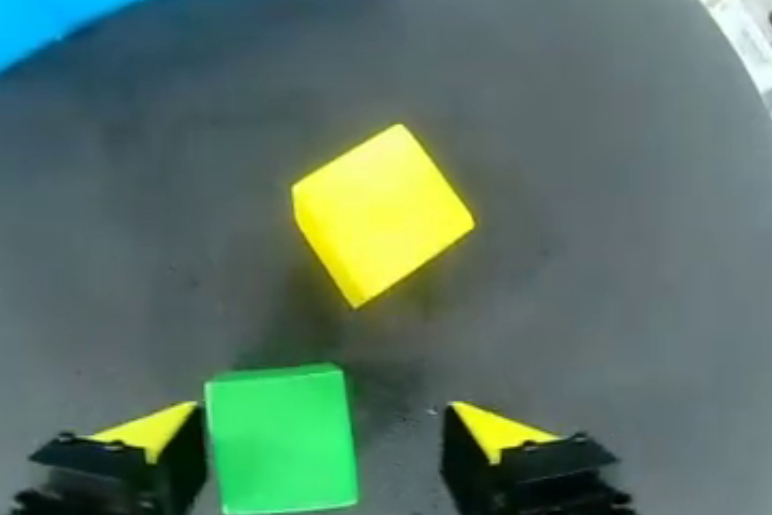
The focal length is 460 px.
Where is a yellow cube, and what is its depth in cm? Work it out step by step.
Location: (380, 209)
Edges: (341, 155), (417, 269)
Size in pixels = √((417 − 341)² + (269 − 155)²) = 137 px
Physical size ≈ 2.9 cm
Distance = focal length × physical size / size in pixels = 460 × 2.9 / 137 = 9.7 cm
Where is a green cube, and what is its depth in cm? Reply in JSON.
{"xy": [279, 434], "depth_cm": 8.5}
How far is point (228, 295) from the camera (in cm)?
11.6
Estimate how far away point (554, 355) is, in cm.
11.5
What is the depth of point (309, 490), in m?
0.08
